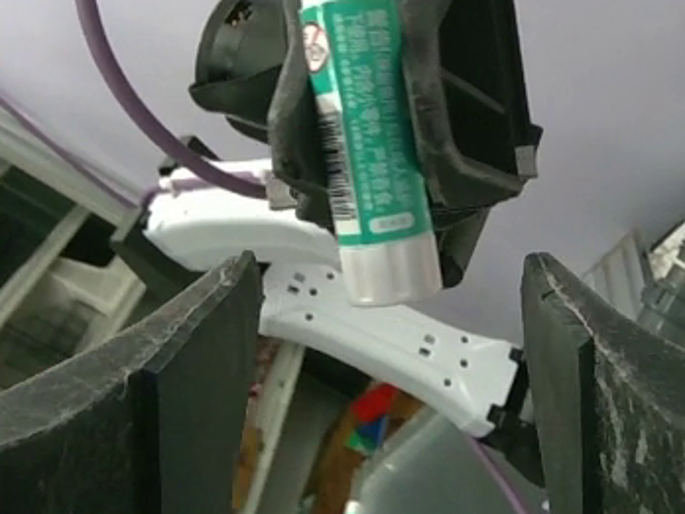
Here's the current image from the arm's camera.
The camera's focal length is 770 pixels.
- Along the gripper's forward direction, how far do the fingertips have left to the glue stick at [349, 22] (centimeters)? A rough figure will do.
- Approx. 4 centimeters.
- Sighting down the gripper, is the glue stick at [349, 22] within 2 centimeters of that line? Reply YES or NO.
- NO.
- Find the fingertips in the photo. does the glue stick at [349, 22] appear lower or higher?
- Higher.
